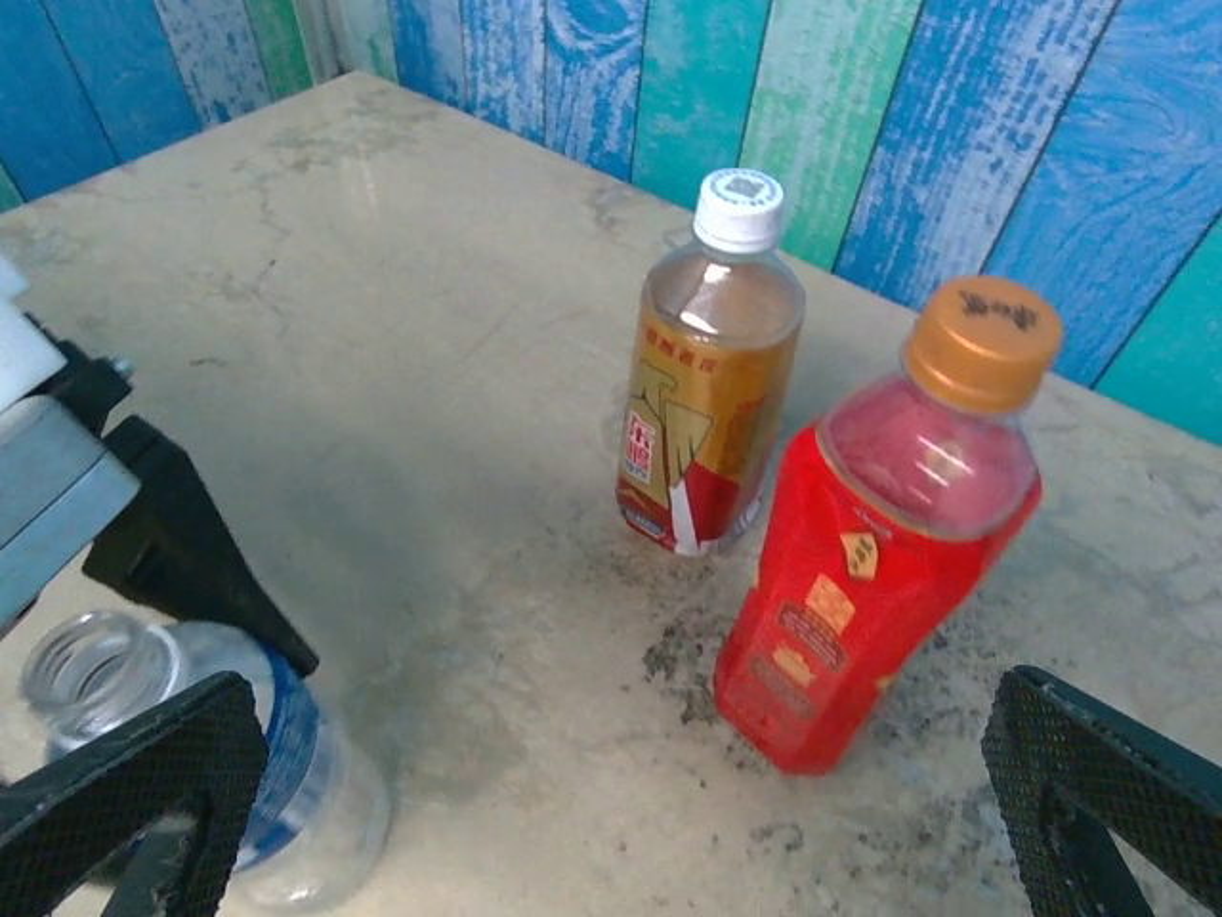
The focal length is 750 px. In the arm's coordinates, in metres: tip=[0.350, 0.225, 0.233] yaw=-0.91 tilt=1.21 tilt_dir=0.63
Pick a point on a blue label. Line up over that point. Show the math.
Blue label: at (287, 784)
Where the gripper would land: below the picture
Offset right in the picture ≈ -0.088 m
Offset up in the picture ≈ 0.029 m
Picture right, in the arm's axes = (cos(yaw), sin(yaw)) = (cos(-0.91), sin(-0.91)) = (0.614, -0.790)
Picture up, in the arm's axes = (-sin(yaw), cos(yaw)) = (0.790, 0.614)
Move = offset right * picture right + offset up * picture up = -0.088 * (0.614, -0.790) + 0.029 * (0.790, 0.614) = (-0.031, 0.087) m
Goal = tip + move = (0.350, 0.225) + (-0.031, 0.087) = (0.319, 0.312) m
Length of the move = sqrt((-0.031)^2 + 0.087^2) = 0.092 m
Lined up before moving (within 0.02 m)? 0.092 >= 0.02, so no
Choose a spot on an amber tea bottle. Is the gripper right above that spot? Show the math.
Amber tea bottle: at (703, 411)
Where the gripper would land: below the picture
Offset right in the picture ≈ 0.039 m
Offset up in the picture ≈ 0.172 m
Picture right, in the arm's axes = (cos(yaw), sin(yaw)) = (cos(-0.91), sin(-0.91)) = (0.614, -0.790)
Picture up, in the arm's axes = (-sin(yaw), cos(yaw)) = (0.790, 0.614)
Move = offset right * picture right + offset up * picture up = 0.039 * (0.614, -0.790) + 0.172 * (0.790, 0.614) = (0.160, 0.075) m
Goal = tip + move = (0.350, 0.225) + (0.160, 0.075) = (0.510, 0.300) m
Length of the move = sqrt(0.160^2 + 0.075^2) = 0.177 m
Lined up (within 0.02 m)? 0.177 >= 0.02, so no
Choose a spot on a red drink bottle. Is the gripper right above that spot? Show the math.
Red drink bottle: at (860, 593)
Where the gripper would land: below the picture
Offset right in the picture ≈ 0.073 m
Offset up in the picture ≈ 0.075 m
Picture right, in the arm's axes = (cos(yaw), sin(yaw)) = (cos(-0.91), sin(-0.91)) = (0.614, -0.790)
Picture up, in the arm's axes = (-sin(yaw), cos(yaw)) = (0.790, 0.614)
Move = offset right * picture right + offset up * picture up = 0.073 * (0.614, -0.790) + 0.075 * (0.790, 0.614) = (0.104, -0.012) m
Goal = tip + move = (0.350, 0.225) + (0.104, -0.012) = (0.454, 0.213) m
Length of the move = sqrt(0.104^2 + (-0.012)^2) = 0.105 m
Lined up (within 0.02 m)? 0.105 >= 0.02, so no
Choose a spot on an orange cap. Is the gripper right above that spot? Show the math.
Orange cap: at (984, 341)
Where the gripper would land: below the picture
Offset right in the picture ≈ 0.078 m
Offset up in the picture ≈ 0.086 m
Picture right, in the arm's axes = (cos(yaw), sin(yaw)) = (cos(-0.91), sin(-0.91)) = (0.614, -0.790)
Picture up, in the arm's axes = (-sin(yaw), cos(yaw)) = (0.790, 0.614)
Move = offset right * picture right + offset up * picture up = 0.078 * (0.614, -0.790) + 0.086 * (0.790, 0.614) = (0.116, -0.009) m
Goal = tip + move = (0.350, 0.225) + (0.116, -0.009) = (0.466, 0.216) m
Length of the move = sqrt(0.116^2 + (-0.009)^2) = 0.116 m
Lined up (within 0.02 m)? 0.116 >= 0.02, so no
